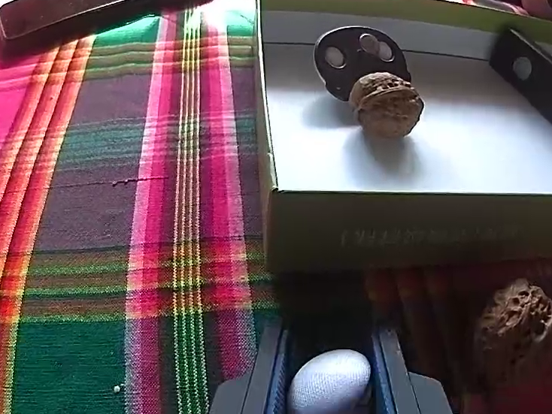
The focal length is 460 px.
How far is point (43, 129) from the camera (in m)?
0.174
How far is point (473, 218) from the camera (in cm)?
13.4
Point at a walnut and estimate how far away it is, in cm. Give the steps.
Pixel: (386, 104)
Edges: (352, 89), (417, 121)
Apparent span = √((417 − 352)² + (121 − 89)²) = 72 px
True span ≈ 2.9 cm
Depth = focal length × true span ÷ apparent span = 460 × 2.9 ÷ 72 = 18.5 cm
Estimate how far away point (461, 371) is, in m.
0.133
